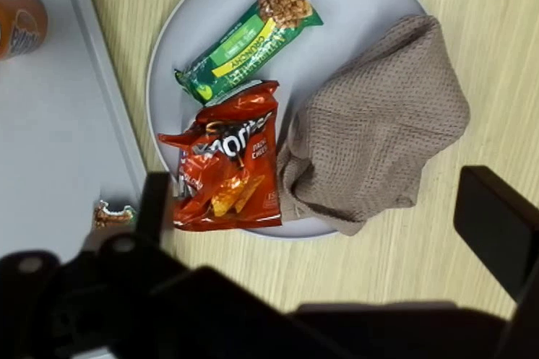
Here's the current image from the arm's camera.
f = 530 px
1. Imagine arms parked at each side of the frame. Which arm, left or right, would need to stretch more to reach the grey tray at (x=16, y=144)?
right
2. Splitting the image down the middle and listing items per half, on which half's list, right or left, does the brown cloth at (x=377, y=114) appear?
right
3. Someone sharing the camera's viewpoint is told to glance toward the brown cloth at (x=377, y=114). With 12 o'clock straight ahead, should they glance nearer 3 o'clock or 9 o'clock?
3 o'clock
